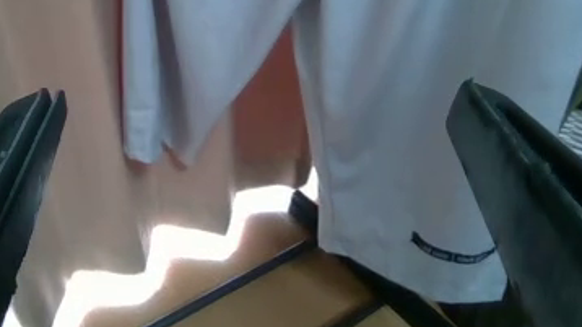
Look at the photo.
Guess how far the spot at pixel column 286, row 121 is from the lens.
0.978 meters
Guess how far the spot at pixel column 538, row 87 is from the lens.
0.530 meters
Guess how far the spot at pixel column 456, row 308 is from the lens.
0.916 meters
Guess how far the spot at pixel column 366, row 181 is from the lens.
0.715 meters
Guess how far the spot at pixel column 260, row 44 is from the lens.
0.616 meters
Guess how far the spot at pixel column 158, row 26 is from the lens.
0.660 meters
